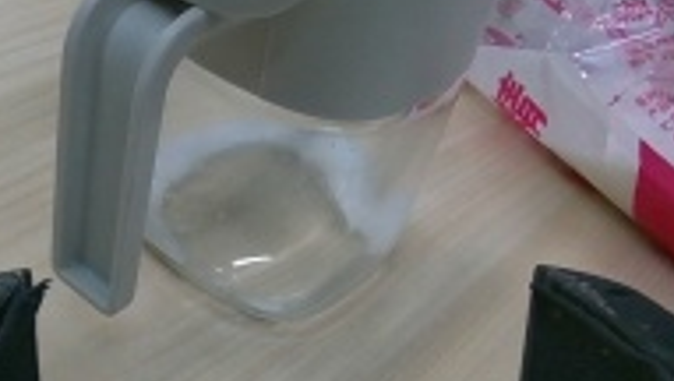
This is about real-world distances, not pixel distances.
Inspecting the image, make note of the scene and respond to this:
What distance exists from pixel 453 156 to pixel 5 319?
224 millimetres

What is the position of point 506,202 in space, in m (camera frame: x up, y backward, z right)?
(-0.005, -0.274, 0.057)

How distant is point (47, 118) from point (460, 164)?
0.480 feet

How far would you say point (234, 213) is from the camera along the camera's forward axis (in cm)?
23.5

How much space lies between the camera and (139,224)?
15.3 centimetres

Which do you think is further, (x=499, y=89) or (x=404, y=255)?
(x=499, y=89)

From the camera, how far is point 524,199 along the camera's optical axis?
279mm

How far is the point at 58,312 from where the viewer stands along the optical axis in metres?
0.19

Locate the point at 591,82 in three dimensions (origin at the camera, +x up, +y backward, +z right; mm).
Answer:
(33, -263, 79)

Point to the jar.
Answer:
[305,174]

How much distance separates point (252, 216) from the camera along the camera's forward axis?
23.5 centimetres

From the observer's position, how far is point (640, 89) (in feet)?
0.83

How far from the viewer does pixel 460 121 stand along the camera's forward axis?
31.0 cm

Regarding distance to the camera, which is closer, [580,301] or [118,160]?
[580,301]

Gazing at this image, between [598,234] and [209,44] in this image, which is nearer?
[209,44]

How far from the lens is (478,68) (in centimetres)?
31.1

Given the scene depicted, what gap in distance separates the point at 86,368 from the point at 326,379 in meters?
0.06

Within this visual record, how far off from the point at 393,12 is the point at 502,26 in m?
0.17
